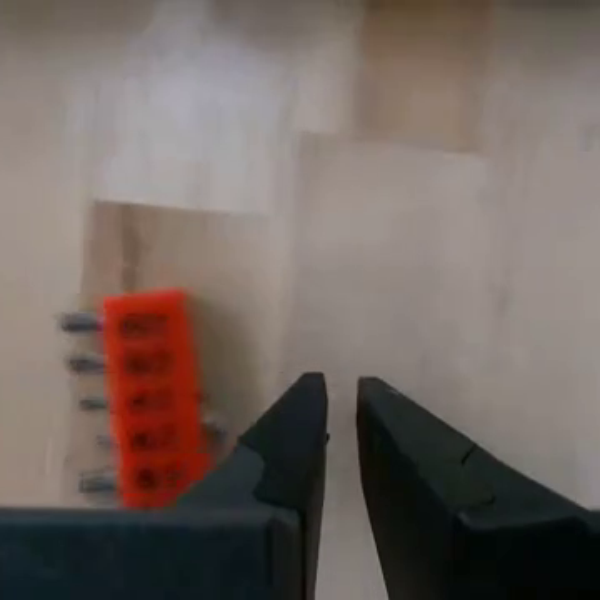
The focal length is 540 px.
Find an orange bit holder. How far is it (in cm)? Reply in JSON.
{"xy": [147, 340], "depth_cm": 10.3}
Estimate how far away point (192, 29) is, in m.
0.119
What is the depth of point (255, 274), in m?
0.119
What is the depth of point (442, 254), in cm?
12.6
